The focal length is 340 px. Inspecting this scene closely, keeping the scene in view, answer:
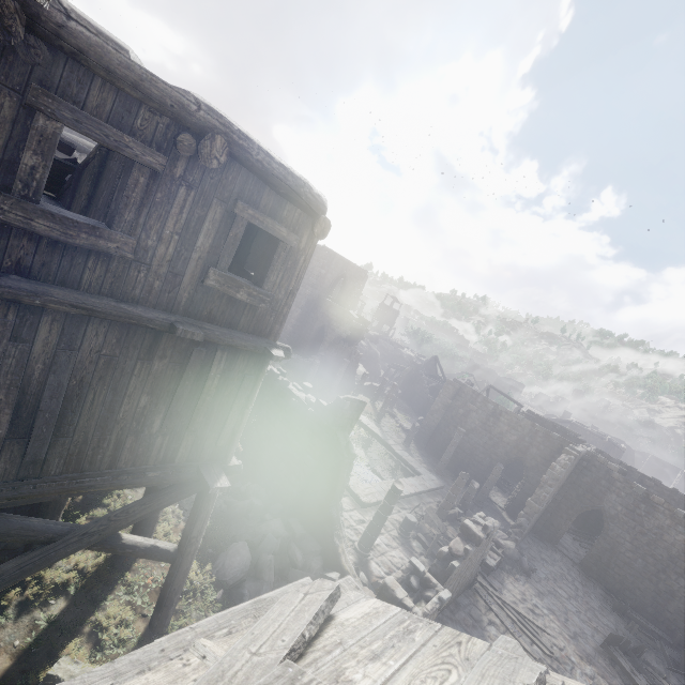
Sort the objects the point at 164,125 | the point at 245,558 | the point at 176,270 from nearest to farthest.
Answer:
the point at 164,125 < the point at 176,270 < the point at 245,558

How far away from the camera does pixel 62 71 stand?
3604mm

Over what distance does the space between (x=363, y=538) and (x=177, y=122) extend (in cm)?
1478

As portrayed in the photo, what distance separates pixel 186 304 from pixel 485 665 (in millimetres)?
5496

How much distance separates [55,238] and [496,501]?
99.6ft

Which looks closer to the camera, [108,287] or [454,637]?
[454,637]

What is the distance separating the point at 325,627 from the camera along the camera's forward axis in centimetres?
323

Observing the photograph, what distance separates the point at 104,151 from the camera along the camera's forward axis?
919 centimetres

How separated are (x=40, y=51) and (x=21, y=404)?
13.1 feet

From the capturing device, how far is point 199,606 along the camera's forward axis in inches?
343

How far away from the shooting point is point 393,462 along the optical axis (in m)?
25.1

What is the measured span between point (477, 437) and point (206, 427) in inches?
1033

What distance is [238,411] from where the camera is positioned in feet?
22.6

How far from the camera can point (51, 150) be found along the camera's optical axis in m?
3.73

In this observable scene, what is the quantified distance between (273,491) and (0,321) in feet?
37.4

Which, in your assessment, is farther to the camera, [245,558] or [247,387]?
[245,558]

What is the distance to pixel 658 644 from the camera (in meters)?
17.7

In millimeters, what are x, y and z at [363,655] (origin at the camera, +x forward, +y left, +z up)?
(2842, -173, -2598)

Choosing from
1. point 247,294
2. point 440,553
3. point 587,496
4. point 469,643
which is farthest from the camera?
point 587,496

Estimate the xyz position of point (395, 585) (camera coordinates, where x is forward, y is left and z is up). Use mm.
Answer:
(9672, -1496, -6876)

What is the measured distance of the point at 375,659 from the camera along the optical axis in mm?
2795

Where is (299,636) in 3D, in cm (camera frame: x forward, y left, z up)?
(277, 35, -238)

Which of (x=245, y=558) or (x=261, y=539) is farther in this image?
(x=261, y=539)
